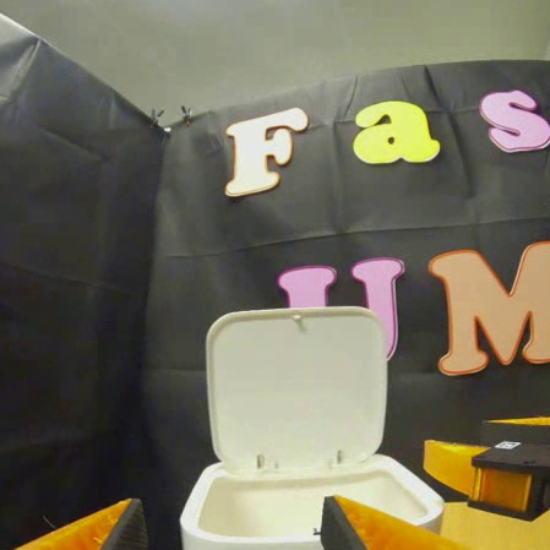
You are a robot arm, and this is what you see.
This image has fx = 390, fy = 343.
- What's the actual width across the lid? Report lengths in millimetres. Answer in JSON.
- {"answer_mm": 201}
- Let me know the depth of the lid. Report lengths in millimetres. Answer in JSON.
- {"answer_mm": 411}
